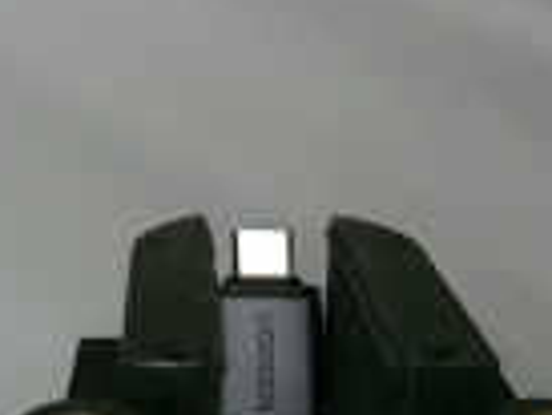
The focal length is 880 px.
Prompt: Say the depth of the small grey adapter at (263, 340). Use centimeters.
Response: ~8.8 centimeters.

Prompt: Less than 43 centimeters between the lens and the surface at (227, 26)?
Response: Yes.

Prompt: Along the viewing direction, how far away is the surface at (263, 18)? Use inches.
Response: ~7.6 inches.

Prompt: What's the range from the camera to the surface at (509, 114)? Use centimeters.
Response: ~17.9 centimeters.

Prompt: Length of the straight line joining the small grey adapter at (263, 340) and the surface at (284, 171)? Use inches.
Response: ~3.3 inches.

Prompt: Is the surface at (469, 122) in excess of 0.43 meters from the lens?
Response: No.

